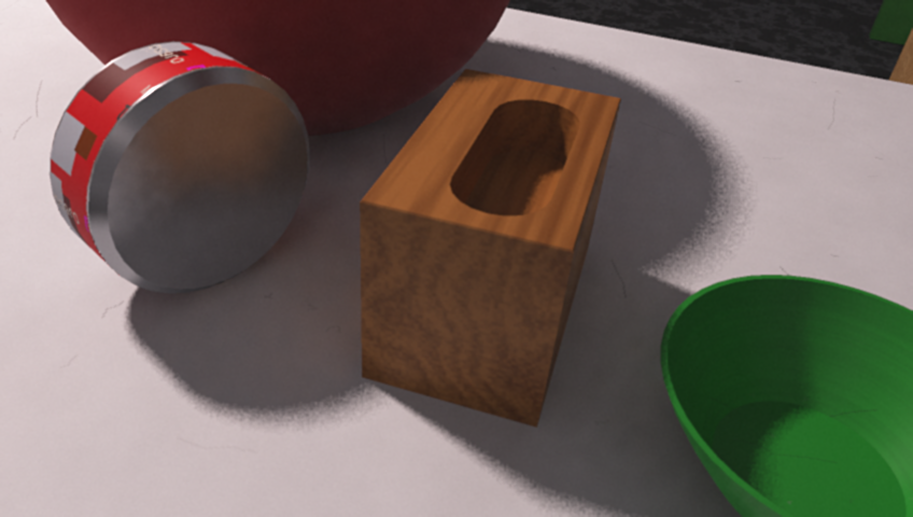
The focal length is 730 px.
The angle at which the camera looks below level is 37°.
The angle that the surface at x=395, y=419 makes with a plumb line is 90°.
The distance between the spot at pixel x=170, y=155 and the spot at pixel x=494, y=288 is 11 cm.
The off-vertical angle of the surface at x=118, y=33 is 21°.
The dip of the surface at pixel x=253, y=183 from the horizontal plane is 90°.
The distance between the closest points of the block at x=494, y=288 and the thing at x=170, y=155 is 5 cm.
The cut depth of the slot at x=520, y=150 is 2 cm.
